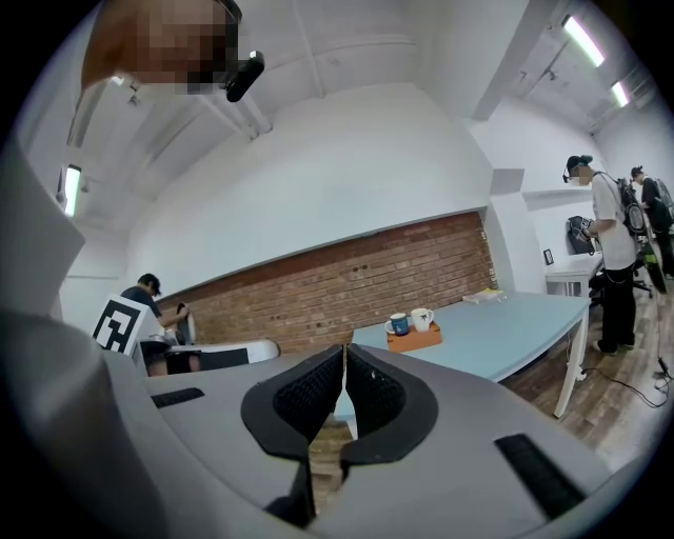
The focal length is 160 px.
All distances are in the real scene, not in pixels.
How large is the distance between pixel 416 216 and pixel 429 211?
0.341 feet

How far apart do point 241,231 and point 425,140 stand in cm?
170.8

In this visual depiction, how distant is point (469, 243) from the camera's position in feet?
3.459

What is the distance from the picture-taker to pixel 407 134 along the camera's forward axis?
3.379 ft

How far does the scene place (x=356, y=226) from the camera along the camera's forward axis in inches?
41.51

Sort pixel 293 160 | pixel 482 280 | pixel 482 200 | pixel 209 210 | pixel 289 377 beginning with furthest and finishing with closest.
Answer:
pixel 209 210
pixel 293 160
pixel 482 280
pixel 482 200
pixel 289 377

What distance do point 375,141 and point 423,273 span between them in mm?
1109

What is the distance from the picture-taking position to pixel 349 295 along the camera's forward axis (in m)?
1.169

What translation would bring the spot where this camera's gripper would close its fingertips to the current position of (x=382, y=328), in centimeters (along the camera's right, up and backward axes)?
(26.9, -34.9, -89.8)

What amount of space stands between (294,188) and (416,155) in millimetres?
988

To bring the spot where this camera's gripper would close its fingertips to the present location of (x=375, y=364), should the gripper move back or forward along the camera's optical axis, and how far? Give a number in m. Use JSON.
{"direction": "back", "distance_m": 0.029}

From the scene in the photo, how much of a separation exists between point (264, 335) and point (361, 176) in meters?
1.517

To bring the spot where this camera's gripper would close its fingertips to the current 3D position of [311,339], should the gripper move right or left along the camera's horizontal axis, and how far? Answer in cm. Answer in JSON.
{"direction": "left", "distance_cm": 24.9}

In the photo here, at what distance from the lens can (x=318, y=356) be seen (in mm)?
87

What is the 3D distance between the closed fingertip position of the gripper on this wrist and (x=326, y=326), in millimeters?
1149

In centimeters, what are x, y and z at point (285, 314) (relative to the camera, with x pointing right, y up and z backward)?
(-47.0, -37.4, -123.2)

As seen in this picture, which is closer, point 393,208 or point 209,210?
point 393,208

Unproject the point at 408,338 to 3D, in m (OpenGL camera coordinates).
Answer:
(0.284, -0.307, -0.638)

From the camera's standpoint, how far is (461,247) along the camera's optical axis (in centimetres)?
106.3

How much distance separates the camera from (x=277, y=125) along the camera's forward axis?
122.5 cm

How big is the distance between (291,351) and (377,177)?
1524 millimetres

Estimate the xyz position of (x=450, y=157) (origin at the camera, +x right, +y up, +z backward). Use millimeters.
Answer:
(846, 883, -966)

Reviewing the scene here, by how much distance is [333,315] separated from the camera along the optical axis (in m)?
1.177

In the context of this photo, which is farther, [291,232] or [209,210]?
[209,210]

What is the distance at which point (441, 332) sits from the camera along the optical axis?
0.699 m

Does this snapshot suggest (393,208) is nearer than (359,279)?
Yes

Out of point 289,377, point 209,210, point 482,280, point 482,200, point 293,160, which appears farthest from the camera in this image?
point 209,210
